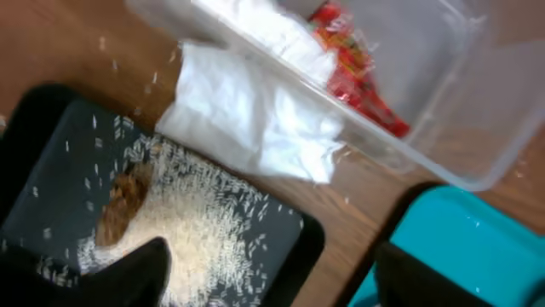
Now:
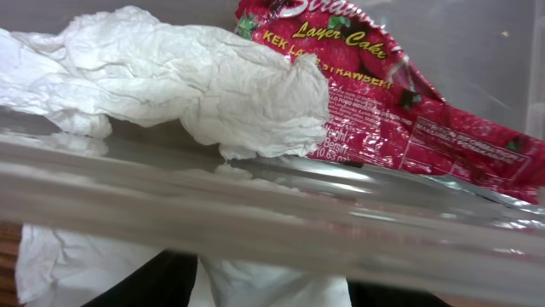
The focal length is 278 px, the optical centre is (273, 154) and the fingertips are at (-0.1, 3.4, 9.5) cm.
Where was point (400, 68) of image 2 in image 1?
[366, 72]
